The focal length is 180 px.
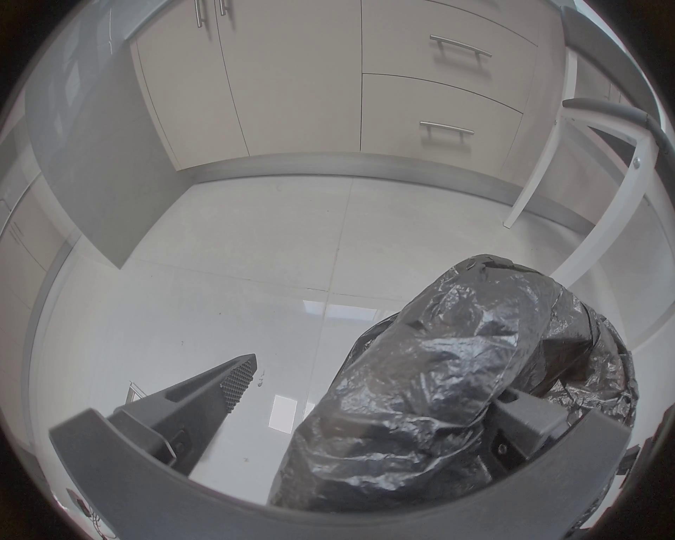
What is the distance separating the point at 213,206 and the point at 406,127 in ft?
2.193

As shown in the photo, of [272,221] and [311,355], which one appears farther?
[272,221]

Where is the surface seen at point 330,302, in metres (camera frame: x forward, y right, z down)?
(0.336, -0.014, 0.060)

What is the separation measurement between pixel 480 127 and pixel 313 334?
663mm

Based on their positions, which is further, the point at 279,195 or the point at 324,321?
the point at 279,195

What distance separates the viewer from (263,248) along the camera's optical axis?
0.421m

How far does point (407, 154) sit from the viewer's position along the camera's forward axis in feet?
1.504

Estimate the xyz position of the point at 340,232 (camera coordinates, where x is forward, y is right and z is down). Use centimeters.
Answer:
(44.3, 0.7, -9.3)

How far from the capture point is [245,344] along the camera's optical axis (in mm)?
290

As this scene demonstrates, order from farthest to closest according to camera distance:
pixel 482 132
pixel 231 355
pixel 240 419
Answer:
pixel 482 132, pixel 231 355, pixel 240 419

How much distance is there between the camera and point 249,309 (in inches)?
13.01

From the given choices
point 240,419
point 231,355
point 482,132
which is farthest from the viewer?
point 482,132

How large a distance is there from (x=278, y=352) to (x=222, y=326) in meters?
0.130

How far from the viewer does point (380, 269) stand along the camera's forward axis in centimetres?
37.6

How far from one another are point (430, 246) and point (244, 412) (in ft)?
1.660

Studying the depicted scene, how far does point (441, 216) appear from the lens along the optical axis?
0.476 metres

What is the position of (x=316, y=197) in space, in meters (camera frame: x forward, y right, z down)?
(0.537, -0.064, -0.224)

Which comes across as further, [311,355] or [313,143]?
[313,143]

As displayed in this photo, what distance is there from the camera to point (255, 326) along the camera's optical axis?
1.016 ft

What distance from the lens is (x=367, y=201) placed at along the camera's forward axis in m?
0.516

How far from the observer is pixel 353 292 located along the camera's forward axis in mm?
347

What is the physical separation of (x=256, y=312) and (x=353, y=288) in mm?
194

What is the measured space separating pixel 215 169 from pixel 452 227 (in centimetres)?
92.1
